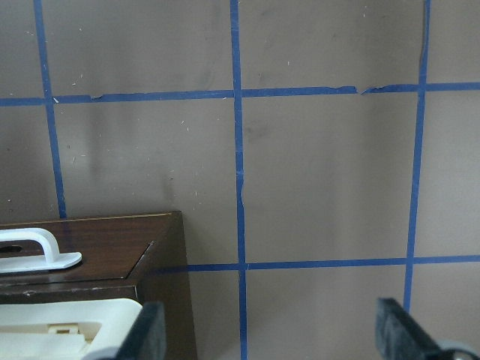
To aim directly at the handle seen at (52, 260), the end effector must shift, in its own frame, down.
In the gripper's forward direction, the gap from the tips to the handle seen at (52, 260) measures 0.16 meters.
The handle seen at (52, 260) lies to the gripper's left.
